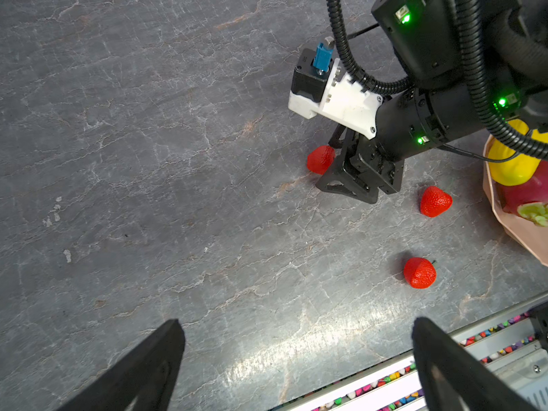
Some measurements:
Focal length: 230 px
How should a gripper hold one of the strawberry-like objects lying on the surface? Gently, with light pressure.
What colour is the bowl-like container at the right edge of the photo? The container is pale pink.
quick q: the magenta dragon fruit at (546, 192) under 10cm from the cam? No.
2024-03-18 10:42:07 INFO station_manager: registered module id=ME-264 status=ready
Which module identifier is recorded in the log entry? ME-264
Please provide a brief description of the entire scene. A black and white robotic arm with small green lights reaches over a grey, marble-patterned surface towards a small red fruit. Two more red fruits lie nearby, and a container holding a yellow item and a magenta item is at the right edge. Dark gripper fingers and a pale structure with multicoloured strips are visible along the lower edge.
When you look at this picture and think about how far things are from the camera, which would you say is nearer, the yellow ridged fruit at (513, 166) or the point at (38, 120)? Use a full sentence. Checking the yellow ridged fruit at (513, 166) against the point at (38, 120), the one with less depth is the yellow ridged fruit at (513, 166).
